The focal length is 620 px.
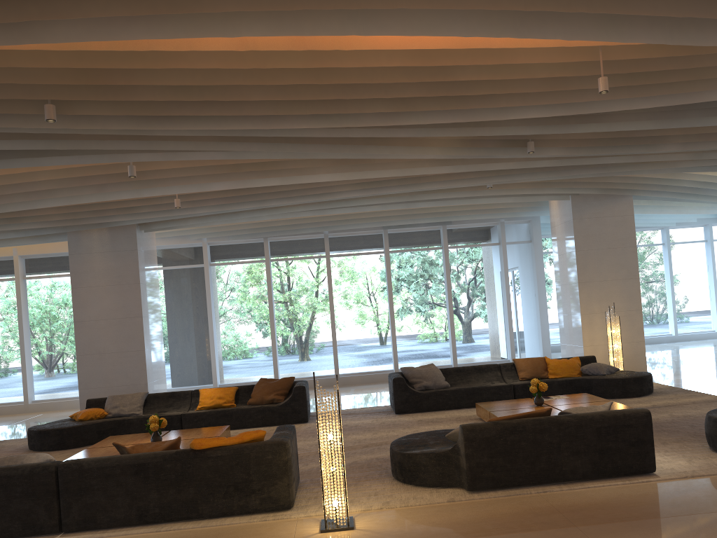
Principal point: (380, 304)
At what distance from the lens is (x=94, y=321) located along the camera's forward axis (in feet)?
37.7

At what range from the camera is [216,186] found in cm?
875

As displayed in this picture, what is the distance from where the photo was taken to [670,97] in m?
6.42

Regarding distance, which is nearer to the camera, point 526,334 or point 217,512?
point 217,512

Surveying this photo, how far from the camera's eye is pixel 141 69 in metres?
5.42

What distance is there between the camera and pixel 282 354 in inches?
566

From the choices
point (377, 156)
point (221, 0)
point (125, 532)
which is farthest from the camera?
point (377, 156)

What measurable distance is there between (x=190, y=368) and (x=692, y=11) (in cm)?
1227

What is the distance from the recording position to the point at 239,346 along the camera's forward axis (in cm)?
1430

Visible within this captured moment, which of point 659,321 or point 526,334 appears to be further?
point 659,321

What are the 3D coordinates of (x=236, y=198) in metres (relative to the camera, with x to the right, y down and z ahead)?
(-2.35, -1.74, 10.17)

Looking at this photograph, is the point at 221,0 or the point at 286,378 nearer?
the point at 221,0

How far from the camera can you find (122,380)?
11.5 metres

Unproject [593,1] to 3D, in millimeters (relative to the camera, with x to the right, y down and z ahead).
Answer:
(1499, -2128, 4360)

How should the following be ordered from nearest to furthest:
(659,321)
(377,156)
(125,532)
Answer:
(125,532) → (377,156) → (659,321)

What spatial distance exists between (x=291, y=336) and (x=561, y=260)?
6230 millimetres

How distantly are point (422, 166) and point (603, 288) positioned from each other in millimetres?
5402

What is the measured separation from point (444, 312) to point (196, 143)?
29.3 ft

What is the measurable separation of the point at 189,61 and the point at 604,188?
28.5ft

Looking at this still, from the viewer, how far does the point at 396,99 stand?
6.18 m

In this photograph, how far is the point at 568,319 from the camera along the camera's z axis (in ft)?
42.1

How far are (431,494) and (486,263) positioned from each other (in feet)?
32.8

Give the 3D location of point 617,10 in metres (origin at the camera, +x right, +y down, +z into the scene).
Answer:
(1.69, -2.09, 4.40)
